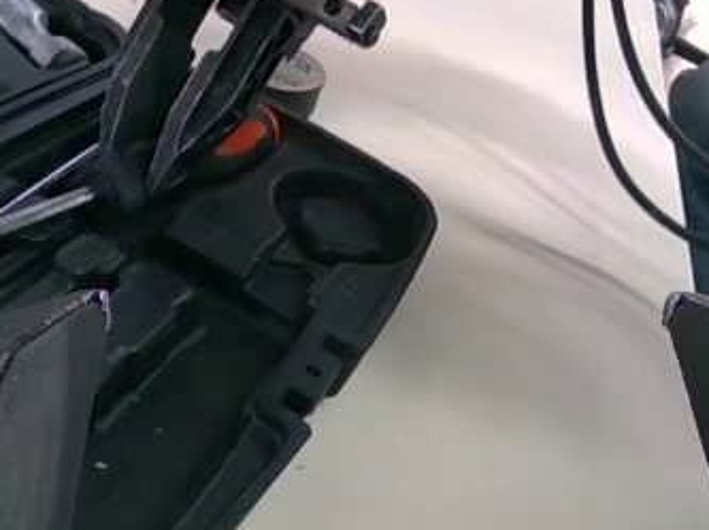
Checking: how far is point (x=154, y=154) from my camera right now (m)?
approx. 0.271 m
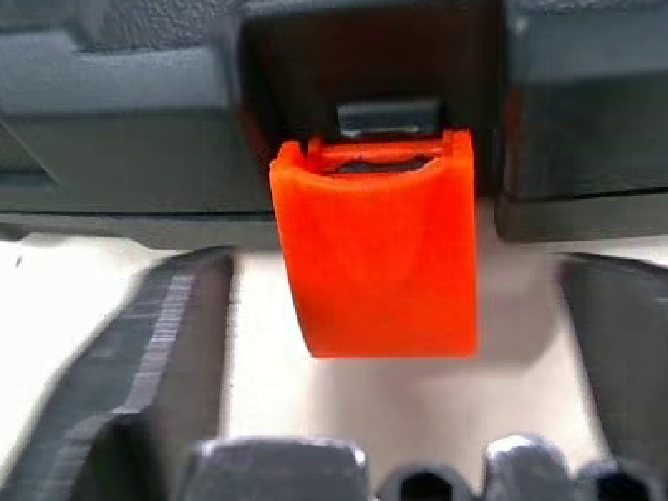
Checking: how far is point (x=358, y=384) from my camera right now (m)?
approx. 0.124 m
